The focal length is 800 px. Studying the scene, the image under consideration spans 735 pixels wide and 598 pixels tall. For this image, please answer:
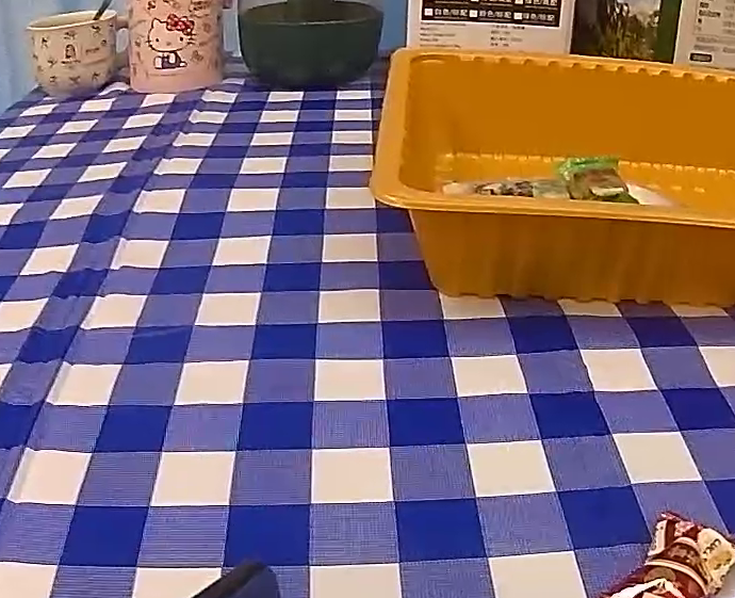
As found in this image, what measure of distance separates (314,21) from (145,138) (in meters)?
0.18

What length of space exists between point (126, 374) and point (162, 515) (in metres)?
0.09

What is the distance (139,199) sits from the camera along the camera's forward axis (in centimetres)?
46.3

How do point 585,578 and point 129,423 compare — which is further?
point 129,423

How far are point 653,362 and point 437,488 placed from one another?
0.397 feet

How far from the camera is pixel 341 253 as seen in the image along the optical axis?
408 mm

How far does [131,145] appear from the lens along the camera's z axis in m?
0.55

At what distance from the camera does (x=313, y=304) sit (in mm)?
369

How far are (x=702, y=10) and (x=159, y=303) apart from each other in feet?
1.39

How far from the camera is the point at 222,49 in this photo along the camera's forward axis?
27.29 inches

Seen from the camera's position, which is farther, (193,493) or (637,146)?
(637,146)

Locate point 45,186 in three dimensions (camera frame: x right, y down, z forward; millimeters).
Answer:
(-215, -77, 493)

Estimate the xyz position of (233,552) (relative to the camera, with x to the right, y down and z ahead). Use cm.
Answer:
(-4.5, 8.0, 24.4)

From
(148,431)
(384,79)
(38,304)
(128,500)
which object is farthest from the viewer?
(384,79)

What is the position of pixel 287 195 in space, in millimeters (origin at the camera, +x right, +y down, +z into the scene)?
(-48, -60, 463)

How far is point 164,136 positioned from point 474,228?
306 mm

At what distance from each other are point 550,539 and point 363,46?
1.696 feet

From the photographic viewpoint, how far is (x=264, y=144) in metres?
0.54

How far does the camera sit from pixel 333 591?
0.756 ft

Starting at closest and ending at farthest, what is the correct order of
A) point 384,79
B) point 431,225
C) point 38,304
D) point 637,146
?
1. point 431,225
2. point 38,304
3. point 637,146
4. point 384,79

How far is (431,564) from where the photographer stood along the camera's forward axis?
0.24 meters

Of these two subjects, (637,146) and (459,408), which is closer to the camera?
(459,408)

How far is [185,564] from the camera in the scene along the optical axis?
24.0 centimetres
